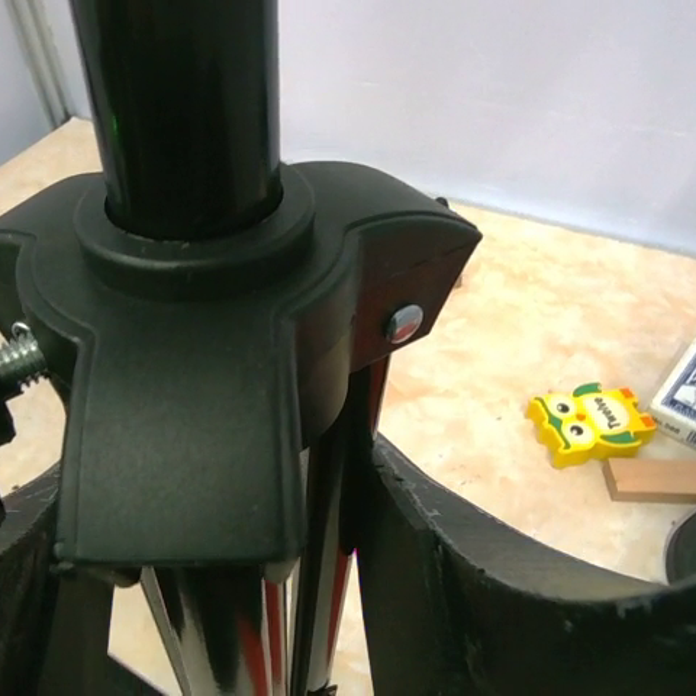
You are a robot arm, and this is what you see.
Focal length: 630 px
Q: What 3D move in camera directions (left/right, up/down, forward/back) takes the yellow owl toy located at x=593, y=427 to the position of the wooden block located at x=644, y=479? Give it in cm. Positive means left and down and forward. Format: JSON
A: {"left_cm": -2.0, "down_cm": 3.0, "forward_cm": -2.3}
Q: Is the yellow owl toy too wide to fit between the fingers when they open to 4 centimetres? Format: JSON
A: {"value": true}
